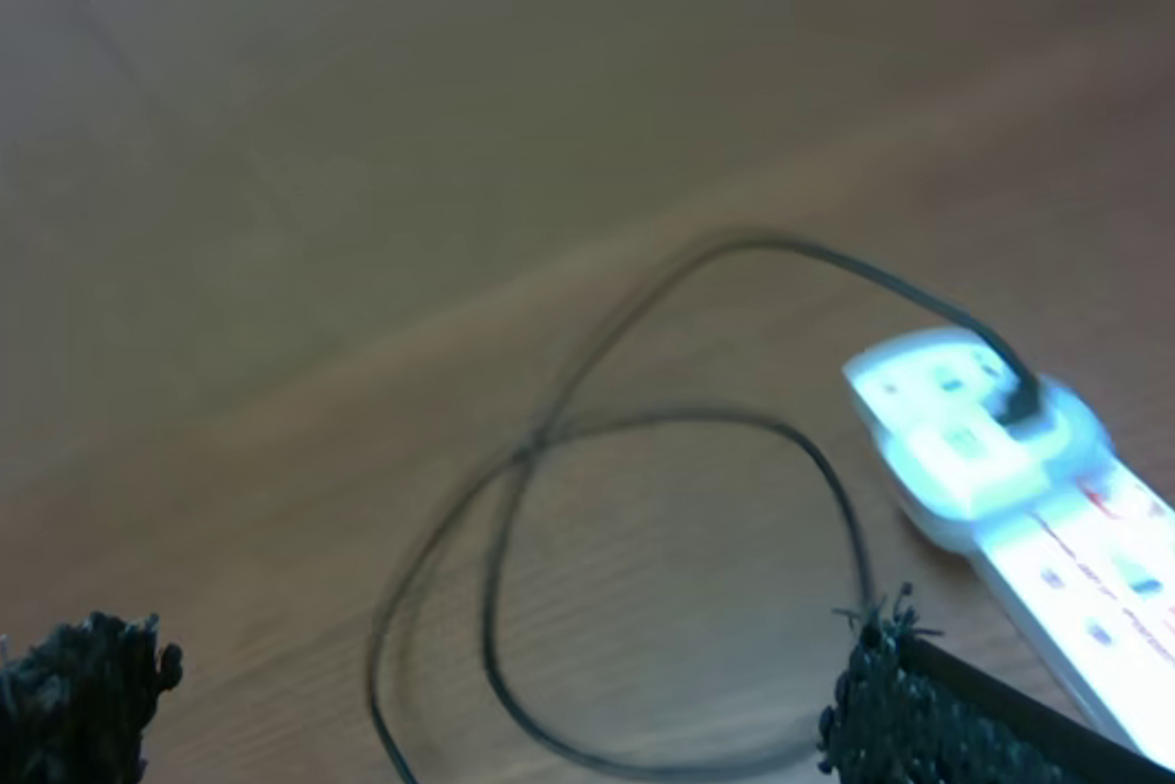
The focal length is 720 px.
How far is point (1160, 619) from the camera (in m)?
0.232
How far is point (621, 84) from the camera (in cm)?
49.9
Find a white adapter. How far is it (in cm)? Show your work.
Location: (1024, 496)
Edges: (1001, 603), (1137, 481)
Apparent span = √((1137 − 1001)² + (603 − 481)²) = 183 px
True span ≈ 6.8 cm
Depth = focal length × true span ÷ apparent span = 720 × 6.8 ÷ 183 = 26.8 cm
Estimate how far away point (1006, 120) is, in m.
0.464
